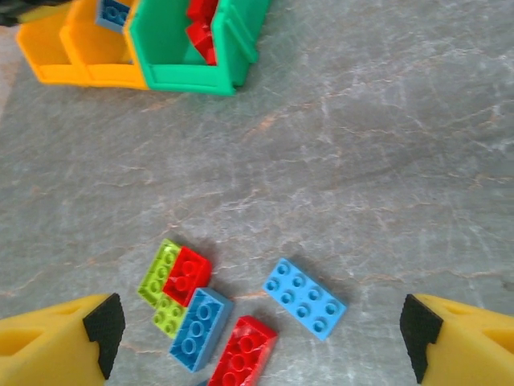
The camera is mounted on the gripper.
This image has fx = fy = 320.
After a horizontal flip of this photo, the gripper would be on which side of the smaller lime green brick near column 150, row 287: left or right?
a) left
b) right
a
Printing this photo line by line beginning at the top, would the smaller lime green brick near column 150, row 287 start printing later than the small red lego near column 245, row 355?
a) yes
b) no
b
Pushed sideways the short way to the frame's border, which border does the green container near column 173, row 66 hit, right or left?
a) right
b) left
b
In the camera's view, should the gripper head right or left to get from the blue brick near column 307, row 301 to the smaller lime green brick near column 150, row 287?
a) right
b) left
b
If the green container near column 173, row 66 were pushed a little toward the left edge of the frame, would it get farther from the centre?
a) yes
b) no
a
